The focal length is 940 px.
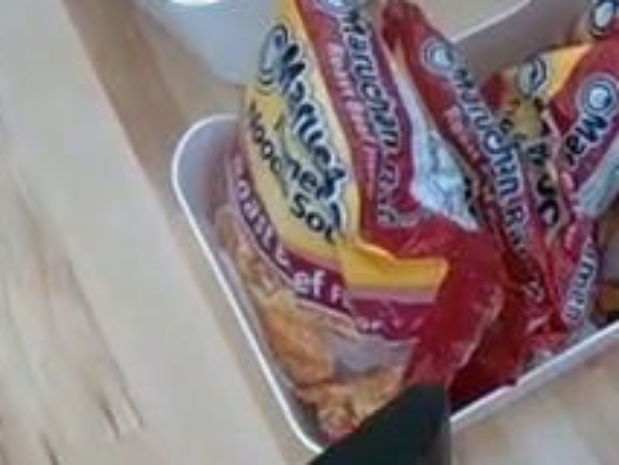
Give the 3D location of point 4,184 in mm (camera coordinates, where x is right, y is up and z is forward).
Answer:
(-130, 21, 452)

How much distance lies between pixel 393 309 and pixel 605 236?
109mm

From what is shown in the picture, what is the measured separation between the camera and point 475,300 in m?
0.281

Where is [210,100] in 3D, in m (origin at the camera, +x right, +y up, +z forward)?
(-0.042, 0.060, 0.450)

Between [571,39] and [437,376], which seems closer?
[437,376]

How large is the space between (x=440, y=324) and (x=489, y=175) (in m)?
0.059

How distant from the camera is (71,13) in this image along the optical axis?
1.565ft

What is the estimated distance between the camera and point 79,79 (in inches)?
18.27

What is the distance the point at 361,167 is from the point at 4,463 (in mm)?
219

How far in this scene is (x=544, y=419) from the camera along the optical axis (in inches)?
14.68

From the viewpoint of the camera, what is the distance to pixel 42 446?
1.339ft

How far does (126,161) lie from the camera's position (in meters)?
0.446

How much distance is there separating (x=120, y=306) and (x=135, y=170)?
0.206 ft

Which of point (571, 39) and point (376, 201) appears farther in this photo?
point (571, 39)

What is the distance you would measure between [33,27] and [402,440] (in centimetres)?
42.7

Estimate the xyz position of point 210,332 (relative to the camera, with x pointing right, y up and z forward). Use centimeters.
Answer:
(-3.9, -4.2, 41.2)

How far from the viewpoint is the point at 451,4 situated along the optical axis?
44.7cm

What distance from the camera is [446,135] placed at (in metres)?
0.322

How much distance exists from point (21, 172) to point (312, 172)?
0.204 m

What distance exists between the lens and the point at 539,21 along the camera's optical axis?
0.381m
